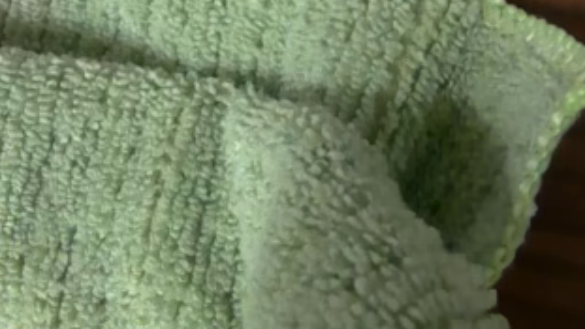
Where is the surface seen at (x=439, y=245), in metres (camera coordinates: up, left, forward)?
(-0.010, -0.019, 0.076)

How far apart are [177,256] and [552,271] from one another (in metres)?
0.060

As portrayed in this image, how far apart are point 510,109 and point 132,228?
65mm

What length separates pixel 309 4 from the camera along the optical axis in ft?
0.344

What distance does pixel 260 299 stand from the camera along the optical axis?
0.079m

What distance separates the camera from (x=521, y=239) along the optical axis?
0.090 m

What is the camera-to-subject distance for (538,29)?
0.091 metres

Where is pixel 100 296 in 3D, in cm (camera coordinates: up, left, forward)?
(-2.3, 3.3, 10.7)

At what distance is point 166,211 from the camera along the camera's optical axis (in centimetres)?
10.4

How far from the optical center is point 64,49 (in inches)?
4.78

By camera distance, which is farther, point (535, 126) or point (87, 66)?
point (87, 66)

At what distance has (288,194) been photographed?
0.083 metres

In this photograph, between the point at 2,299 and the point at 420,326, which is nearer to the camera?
the point at 420,326

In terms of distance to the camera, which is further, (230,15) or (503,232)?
(230,15)

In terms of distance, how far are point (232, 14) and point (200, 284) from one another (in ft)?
0.157

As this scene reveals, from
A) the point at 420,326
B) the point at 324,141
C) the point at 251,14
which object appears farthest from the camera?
the point at 251,14

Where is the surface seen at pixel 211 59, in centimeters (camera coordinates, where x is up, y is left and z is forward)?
(1.9, 1.4, 11.1)

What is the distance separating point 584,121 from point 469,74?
0.019 m

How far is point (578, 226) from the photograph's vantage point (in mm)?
90

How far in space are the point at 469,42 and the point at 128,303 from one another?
0.234ft

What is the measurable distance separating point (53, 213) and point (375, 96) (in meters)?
0.060

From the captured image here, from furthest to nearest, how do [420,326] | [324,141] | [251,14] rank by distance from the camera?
[251,14] → [324,141] → [420,326]

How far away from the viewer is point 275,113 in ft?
0.312
